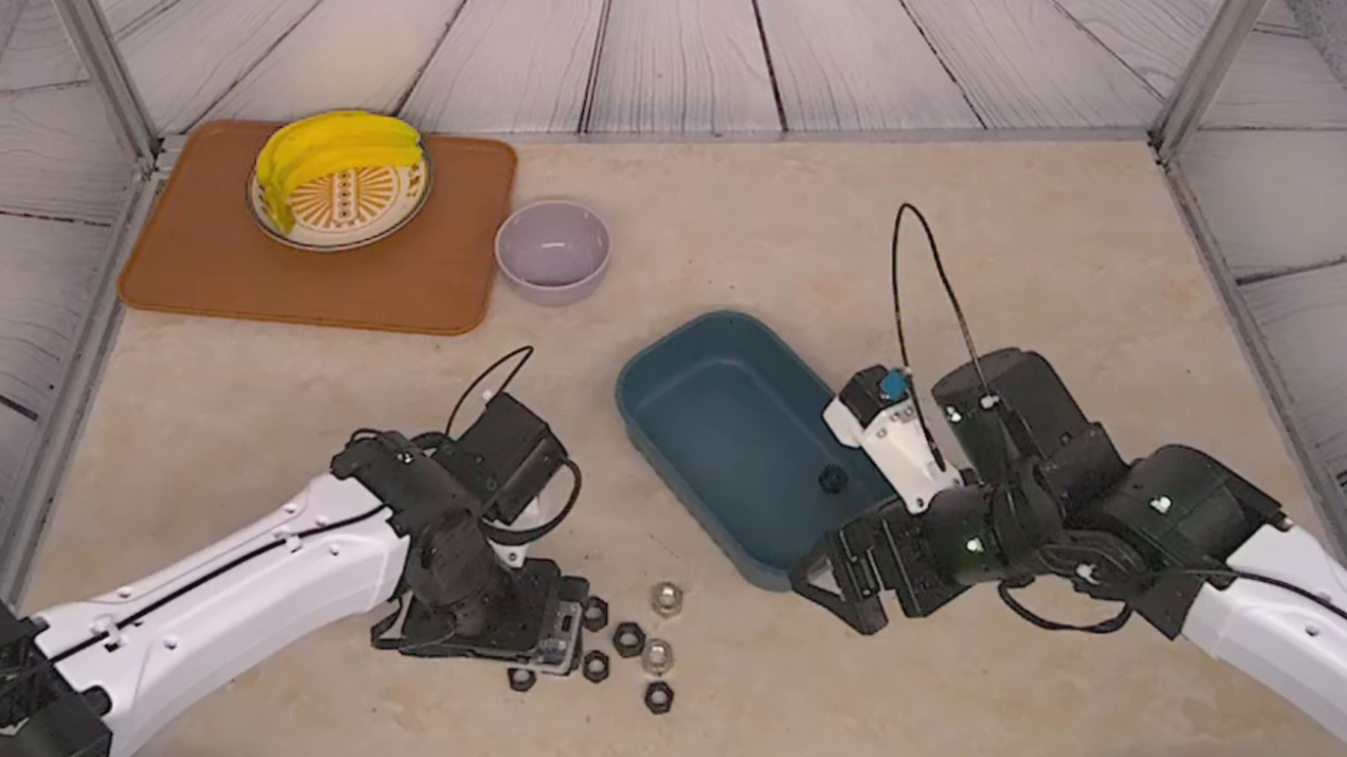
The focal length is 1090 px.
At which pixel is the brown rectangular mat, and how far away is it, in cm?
(205, 255), 113.0 cm
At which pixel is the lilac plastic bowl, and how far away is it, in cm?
(554, 251), 109.0 cm
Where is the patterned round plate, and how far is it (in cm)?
(364, 205), 116.0 cm
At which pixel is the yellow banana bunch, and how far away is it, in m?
(320, 143), 1.158 m
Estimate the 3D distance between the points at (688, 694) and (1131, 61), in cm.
83.5
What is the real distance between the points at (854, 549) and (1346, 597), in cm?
25.3
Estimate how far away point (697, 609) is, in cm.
88.7
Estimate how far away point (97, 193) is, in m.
1.232
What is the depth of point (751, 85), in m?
1.215
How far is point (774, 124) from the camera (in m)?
1.264
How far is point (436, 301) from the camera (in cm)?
109.0
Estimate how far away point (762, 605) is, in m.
0.889
